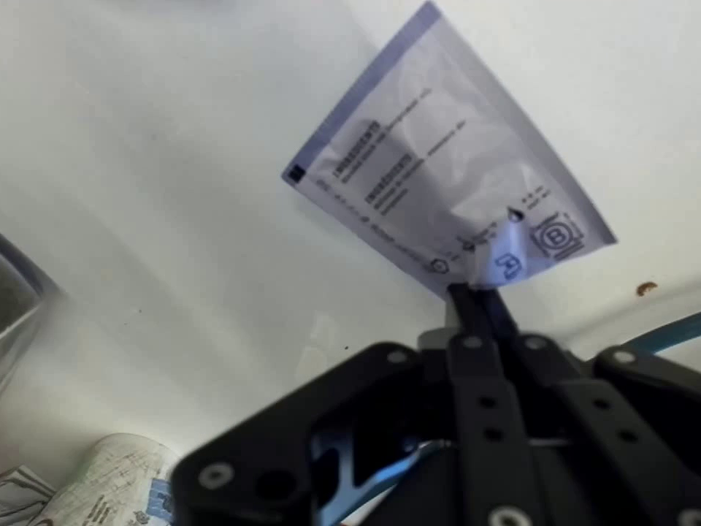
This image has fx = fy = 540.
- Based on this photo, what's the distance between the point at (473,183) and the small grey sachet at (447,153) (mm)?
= 11
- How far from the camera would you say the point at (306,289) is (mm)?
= 244
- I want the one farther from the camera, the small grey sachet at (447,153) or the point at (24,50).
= point at (24,50)
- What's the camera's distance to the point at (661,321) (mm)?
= 219
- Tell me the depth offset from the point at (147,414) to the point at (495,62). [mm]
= -135
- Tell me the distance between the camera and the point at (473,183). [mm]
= 147
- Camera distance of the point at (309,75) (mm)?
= 192
